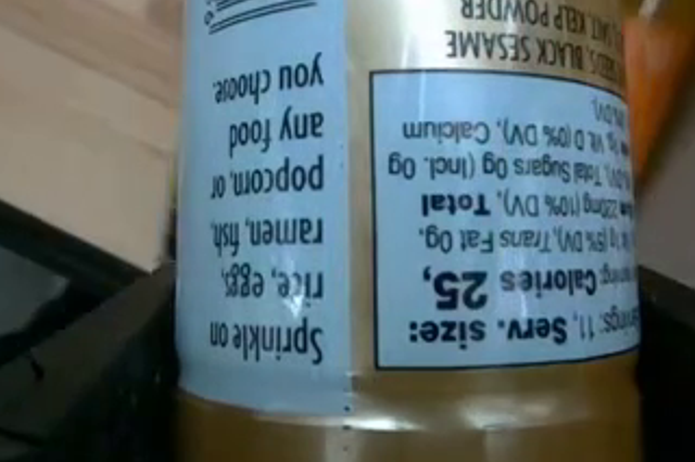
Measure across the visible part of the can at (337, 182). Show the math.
Actual size ~ 5.4 cm
Endpoints: (179, 182), (630, 182)
Size in the image = 630 - 179 = 451 px
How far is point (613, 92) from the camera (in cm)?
8.5
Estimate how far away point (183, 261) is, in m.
0.085
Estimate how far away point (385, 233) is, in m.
0.071
